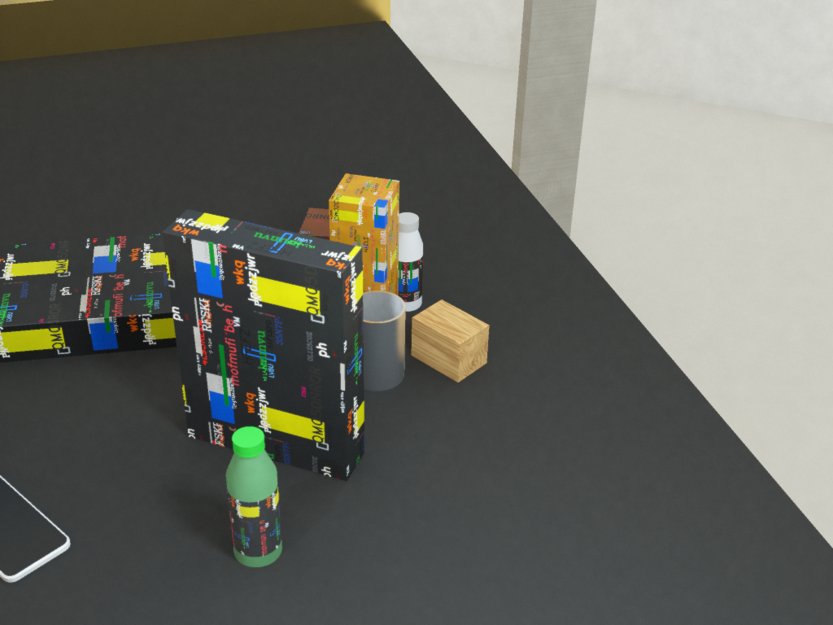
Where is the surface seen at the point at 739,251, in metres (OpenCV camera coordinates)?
(0.953, -0.179, 3.332)

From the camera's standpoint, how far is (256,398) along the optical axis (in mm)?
1227

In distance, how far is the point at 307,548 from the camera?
3.827ft

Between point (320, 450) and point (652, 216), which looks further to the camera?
point (652, 216)

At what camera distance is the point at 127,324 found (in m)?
1.409

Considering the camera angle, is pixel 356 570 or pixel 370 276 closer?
pixel 356 570

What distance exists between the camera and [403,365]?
4.555ft

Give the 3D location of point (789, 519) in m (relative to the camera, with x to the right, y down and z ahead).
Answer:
(0.400, 0.222, 1.214)

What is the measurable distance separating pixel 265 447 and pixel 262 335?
15.7 cm

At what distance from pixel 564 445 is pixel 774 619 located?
30.6 cm

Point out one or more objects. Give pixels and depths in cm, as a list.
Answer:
- mug (383, 340): 133.5 cm

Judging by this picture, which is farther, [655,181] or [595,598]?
[655,181]

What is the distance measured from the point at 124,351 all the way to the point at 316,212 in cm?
33.6

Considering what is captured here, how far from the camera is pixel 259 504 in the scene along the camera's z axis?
43.18 inches

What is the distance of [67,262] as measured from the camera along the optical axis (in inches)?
58.95

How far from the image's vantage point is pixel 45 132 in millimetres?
1927

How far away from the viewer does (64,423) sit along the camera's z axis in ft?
4.325

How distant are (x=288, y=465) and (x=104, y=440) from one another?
0.217 m
